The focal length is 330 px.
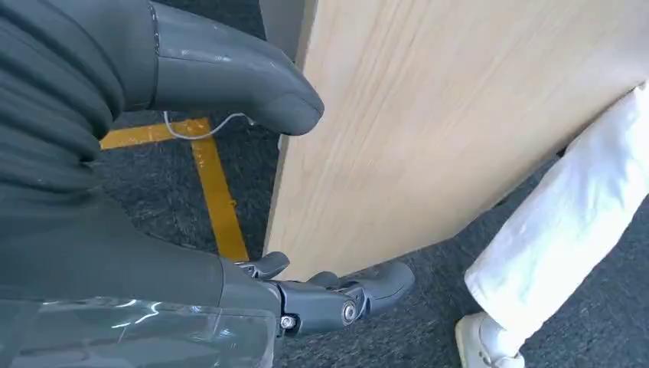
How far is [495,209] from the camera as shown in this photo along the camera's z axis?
102.9 cm

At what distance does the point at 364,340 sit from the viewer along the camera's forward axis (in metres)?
0.719

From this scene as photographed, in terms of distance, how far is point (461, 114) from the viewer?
378 millimetres

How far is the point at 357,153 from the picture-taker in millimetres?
359

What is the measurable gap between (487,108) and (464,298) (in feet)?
1.981

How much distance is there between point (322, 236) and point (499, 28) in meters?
0.355

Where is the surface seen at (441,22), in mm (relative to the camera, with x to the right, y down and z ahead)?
(89, -126, 252)

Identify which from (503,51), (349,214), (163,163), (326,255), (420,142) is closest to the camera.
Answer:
(503,51)

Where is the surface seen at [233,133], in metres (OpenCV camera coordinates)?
(-0.262, -0.152, 0.942)

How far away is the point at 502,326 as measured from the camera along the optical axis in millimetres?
644

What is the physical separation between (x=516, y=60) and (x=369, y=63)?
0.182 metres

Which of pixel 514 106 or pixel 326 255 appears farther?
pixel 326 255

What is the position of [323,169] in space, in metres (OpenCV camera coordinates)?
(-0.002, -0.018, 0.357)

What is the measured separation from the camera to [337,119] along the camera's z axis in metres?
0.296

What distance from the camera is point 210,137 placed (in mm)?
914

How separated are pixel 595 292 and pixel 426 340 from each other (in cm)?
59.1

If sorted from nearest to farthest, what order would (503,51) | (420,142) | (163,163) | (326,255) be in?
(503,51) < (420,142) < (326,255) < (163,163)

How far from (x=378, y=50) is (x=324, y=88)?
5.0 cm

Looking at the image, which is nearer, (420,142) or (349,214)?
(420,142)

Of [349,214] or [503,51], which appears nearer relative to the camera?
[503,51]

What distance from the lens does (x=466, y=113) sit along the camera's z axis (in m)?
0.380

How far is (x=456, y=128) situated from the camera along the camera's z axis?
1.313 ft

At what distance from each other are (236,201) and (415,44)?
0.658m
